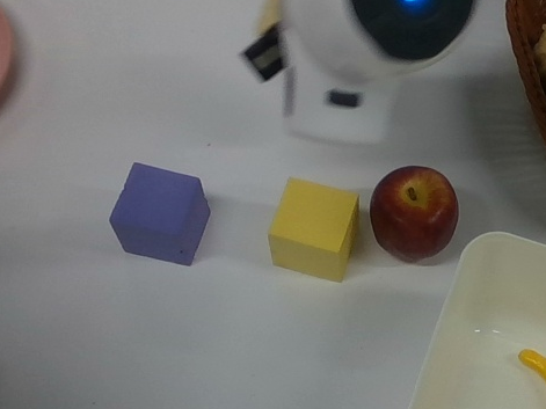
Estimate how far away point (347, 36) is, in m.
0.519
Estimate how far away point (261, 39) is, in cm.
75.9
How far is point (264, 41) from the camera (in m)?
0.760
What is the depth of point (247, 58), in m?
0.754
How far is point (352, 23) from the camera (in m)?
0.510
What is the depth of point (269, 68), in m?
0.759
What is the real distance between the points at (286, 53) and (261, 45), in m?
0.129
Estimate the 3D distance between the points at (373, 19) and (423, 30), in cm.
2.6
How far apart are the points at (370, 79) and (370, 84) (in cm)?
0.3
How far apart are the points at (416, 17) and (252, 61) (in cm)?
27.2
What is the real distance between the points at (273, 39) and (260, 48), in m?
0.027
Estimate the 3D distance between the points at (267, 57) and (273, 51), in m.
0.007
